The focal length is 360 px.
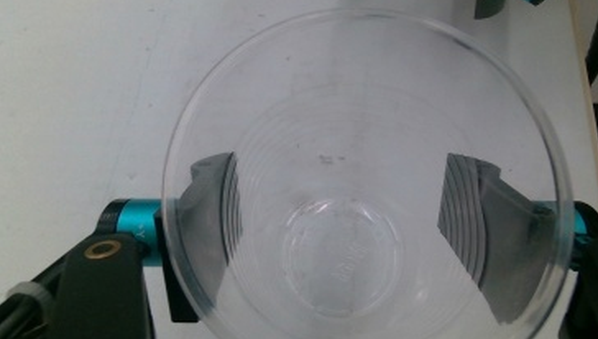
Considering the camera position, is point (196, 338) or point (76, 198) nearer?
point (196, 338)

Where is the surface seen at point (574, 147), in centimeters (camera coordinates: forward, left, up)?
(21.7, -17.3, 1.4)

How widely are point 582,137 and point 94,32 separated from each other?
0.353m

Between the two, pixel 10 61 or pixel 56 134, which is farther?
pixel 10 61

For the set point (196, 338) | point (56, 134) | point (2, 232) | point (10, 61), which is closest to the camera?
point (196, 338)

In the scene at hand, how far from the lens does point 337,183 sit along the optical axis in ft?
0.373

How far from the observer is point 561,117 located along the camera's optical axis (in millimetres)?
225

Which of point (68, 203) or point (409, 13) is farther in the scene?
point (409, 13)

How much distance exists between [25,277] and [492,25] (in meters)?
0.349

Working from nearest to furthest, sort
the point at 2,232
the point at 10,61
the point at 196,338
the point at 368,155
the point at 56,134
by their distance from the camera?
the point at 368,155 → the point at 196,338 → the point at 2,232 → the point at 56,134 → the point at 10,61

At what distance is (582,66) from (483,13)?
0.364 ft

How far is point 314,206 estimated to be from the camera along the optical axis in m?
0.113

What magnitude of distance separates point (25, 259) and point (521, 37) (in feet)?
1.173

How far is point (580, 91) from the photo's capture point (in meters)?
0.231

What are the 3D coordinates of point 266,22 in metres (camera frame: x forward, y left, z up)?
(0.270, 0.024, 0.111)

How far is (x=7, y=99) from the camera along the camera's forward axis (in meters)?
0.262

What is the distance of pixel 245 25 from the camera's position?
0.270 m

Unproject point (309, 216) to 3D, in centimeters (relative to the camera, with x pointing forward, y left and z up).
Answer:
(11.2, -0.3, -1.5)

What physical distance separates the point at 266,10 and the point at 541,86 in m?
0.202

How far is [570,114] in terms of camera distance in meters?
0.225

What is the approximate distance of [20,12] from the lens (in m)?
0.292

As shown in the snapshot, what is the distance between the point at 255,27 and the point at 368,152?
0.640 feet

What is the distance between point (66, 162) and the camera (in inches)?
9.44
